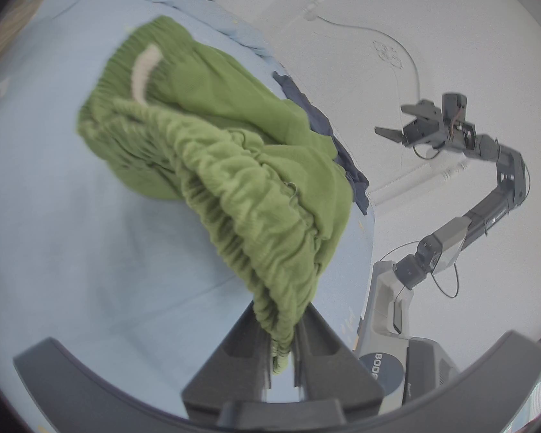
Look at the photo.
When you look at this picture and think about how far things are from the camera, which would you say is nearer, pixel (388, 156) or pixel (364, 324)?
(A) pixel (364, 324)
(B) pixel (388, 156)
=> (A) pixel (364, 324)
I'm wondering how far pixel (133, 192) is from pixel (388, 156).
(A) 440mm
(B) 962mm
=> (B) 962mm
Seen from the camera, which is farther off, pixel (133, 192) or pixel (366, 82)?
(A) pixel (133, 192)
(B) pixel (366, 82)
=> (B) pixel (366, 82)
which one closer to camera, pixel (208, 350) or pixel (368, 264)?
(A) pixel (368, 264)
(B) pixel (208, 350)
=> (B) pixel (208, 350)
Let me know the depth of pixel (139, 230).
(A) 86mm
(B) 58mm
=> (A) 86mm
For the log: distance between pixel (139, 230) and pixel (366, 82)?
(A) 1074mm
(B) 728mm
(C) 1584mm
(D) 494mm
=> (A) 1074mm
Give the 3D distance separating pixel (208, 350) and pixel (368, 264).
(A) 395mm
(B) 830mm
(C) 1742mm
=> (A) 395mm
